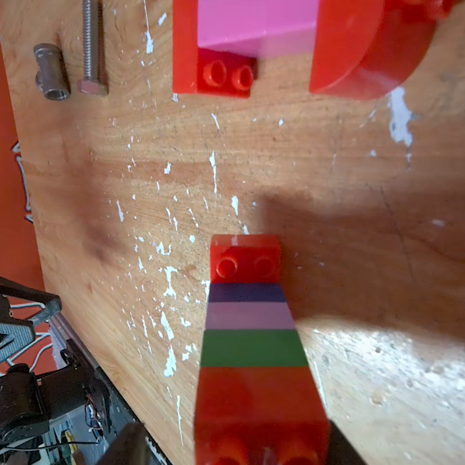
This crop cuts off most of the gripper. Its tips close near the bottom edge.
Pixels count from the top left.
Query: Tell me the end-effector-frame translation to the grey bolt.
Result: That's 113 mm left, 111 mm up and 244 mm forward.
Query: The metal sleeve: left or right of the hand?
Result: Easy: left.
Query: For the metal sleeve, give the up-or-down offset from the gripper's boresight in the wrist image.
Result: Just 95 mm up.
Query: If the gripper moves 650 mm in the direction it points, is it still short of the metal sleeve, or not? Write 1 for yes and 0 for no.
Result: 0
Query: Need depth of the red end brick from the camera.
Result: Approximately 77 mm.
